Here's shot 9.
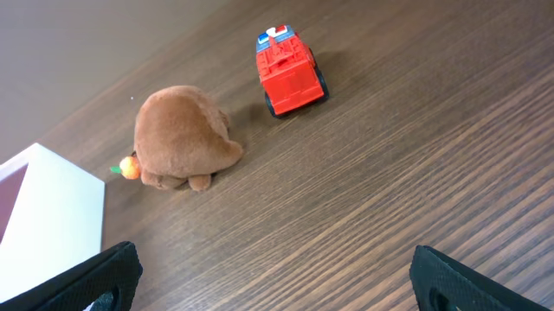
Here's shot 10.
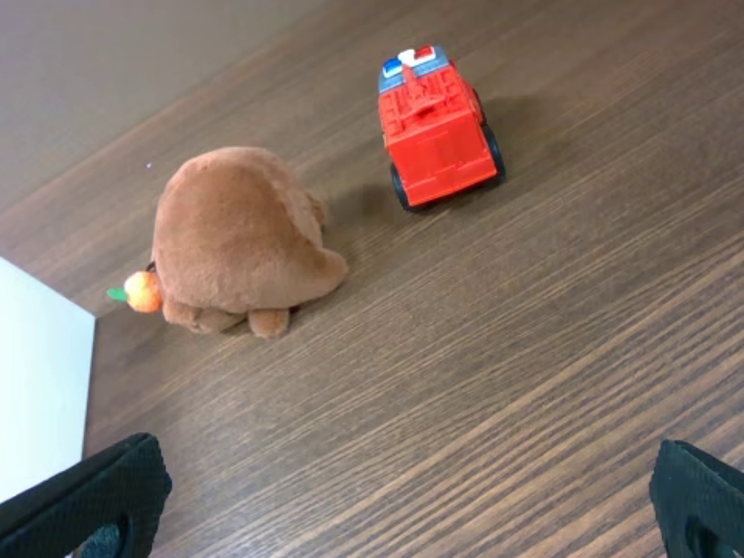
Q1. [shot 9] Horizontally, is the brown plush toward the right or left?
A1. left

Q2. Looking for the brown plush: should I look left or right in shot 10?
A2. left

